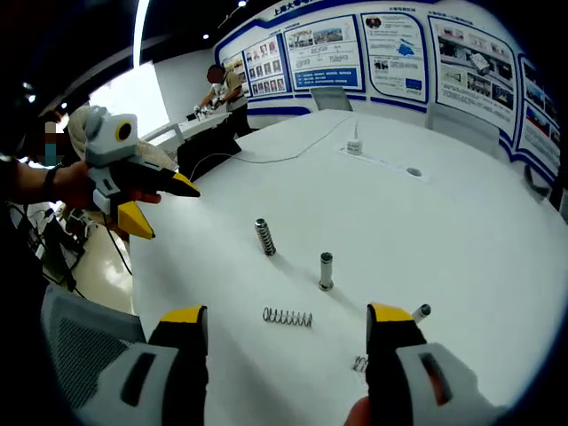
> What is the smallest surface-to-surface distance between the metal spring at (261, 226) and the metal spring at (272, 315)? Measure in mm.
79
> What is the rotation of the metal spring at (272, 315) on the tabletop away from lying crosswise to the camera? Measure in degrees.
11
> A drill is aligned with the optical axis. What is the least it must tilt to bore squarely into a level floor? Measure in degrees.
51
